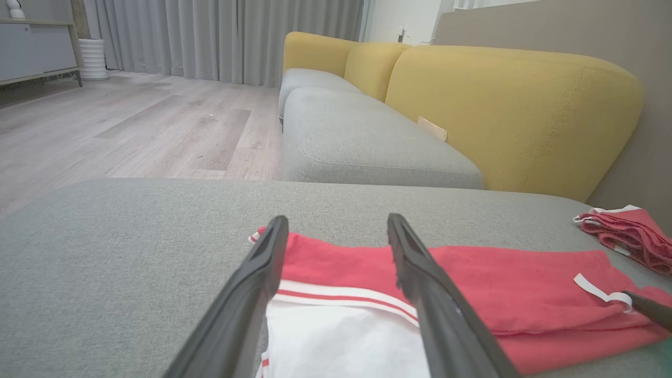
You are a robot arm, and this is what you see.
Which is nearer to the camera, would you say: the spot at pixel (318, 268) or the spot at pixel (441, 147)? The spot at pixel (318, 268) is nearer the lens.
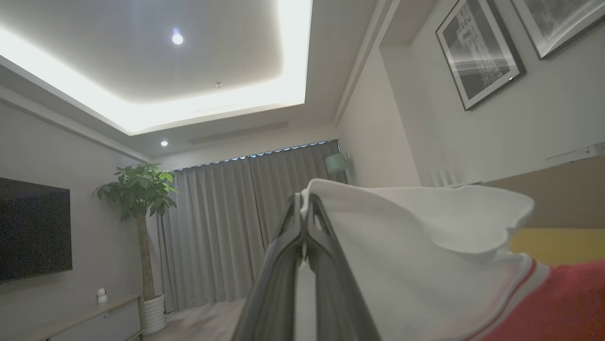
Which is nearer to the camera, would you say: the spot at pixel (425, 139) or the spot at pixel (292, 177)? The spot at pixel (425, 139) is nearer the lens.
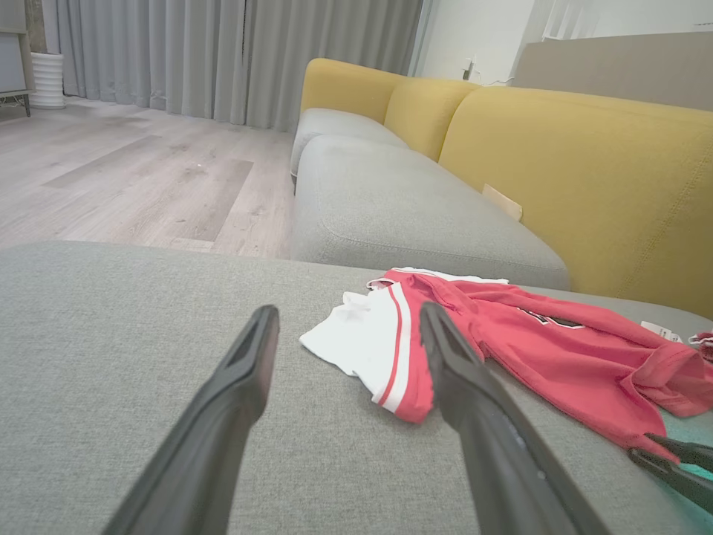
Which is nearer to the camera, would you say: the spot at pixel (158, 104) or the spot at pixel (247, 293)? The spot at pixel (247, 293) is nearer the lens.
